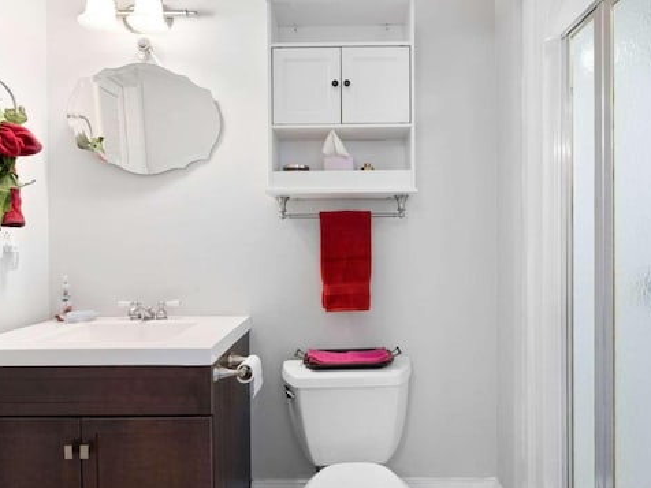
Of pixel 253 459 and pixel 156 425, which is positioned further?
pixel 253 459

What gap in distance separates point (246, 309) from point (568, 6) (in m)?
1.51

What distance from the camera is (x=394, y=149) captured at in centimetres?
201

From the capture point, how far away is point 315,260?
2025 millimetres

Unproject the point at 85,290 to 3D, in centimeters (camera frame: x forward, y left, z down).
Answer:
(205, 95, 18)

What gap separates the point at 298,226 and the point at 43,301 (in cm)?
103

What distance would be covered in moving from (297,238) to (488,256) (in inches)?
30.1

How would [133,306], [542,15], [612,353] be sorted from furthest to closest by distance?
[133,306], [542,15], [612,353]

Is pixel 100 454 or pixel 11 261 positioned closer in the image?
pixel 100 454

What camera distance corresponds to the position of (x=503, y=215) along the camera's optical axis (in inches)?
75.9

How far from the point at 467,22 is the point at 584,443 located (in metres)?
1.57

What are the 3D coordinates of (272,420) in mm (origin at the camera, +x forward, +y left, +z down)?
(2033, 208, 701)

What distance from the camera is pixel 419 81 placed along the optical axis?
201 cm

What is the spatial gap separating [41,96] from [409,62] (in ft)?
4.63

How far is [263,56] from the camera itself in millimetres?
2026

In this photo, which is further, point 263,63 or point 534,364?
point 263,63

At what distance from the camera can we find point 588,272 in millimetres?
1449

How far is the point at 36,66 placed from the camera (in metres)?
1.99

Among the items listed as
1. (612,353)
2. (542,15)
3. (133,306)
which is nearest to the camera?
(612,353)

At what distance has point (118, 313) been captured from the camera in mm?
2046

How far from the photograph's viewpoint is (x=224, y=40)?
6.65 feet

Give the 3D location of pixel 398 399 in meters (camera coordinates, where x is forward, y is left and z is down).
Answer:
(1.79, -0.26, 0.55)

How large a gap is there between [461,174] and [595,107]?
67cm
